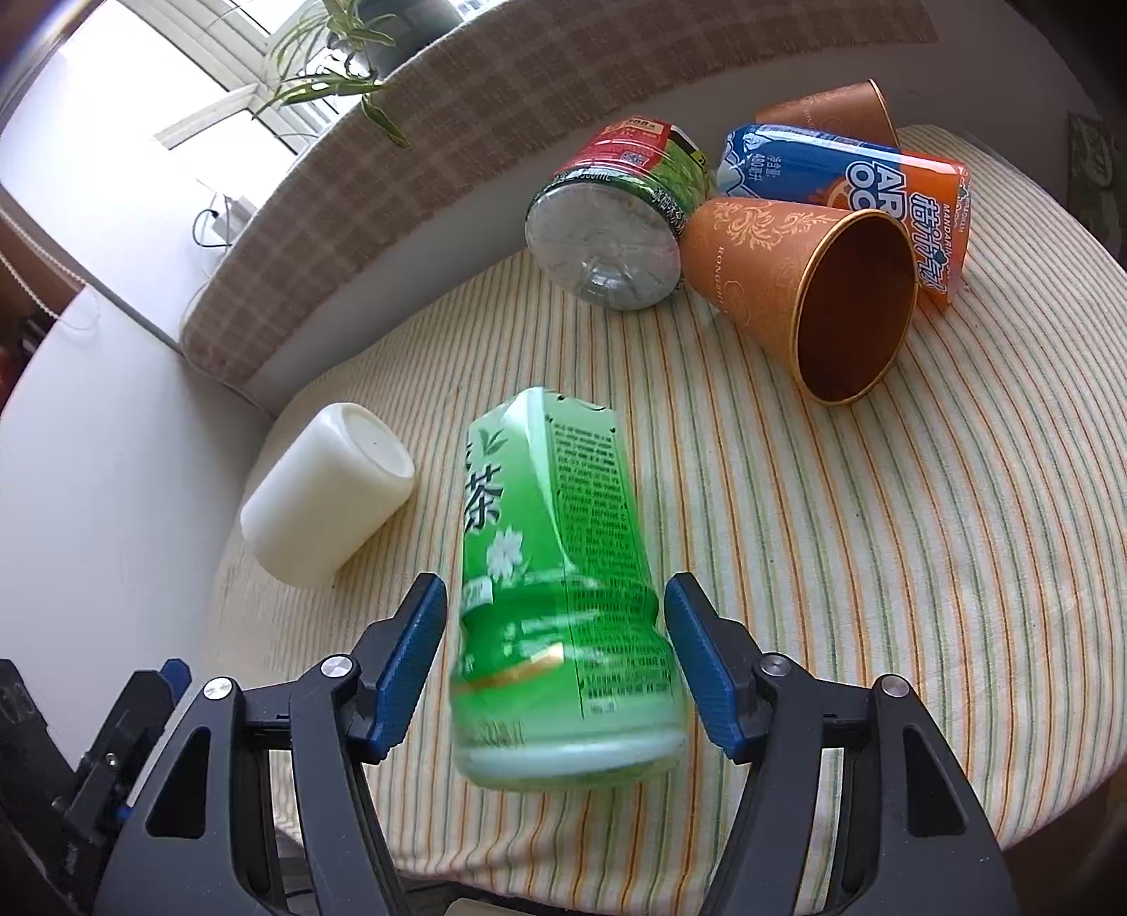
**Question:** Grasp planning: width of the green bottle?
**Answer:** I'd say 51 mm.

